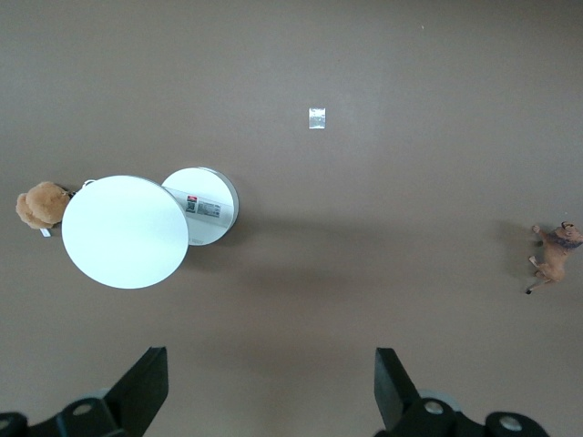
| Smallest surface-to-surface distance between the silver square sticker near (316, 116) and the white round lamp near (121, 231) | 14.3 cm |
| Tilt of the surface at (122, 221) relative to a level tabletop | 7 deg |
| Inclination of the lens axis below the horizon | 79 deg |
